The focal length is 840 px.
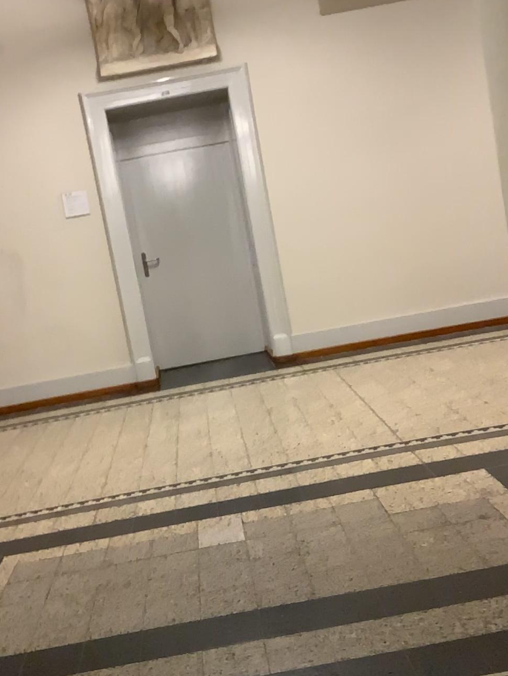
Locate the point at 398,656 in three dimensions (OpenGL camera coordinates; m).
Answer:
(0.42, -0.92, -2.52)

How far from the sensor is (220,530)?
368 centimetres

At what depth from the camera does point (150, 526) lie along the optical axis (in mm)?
3839

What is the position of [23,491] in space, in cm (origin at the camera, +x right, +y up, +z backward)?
(-127, -85, -464)

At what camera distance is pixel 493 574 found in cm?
292

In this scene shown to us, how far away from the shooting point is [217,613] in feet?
9.65

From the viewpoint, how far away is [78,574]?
3425 millimetres

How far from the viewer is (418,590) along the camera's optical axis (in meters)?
2.89

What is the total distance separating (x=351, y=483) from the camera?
3.99 metres

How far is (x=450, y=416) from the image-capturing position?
186 inches

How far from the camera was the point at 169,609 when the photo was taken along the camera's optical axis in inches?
119
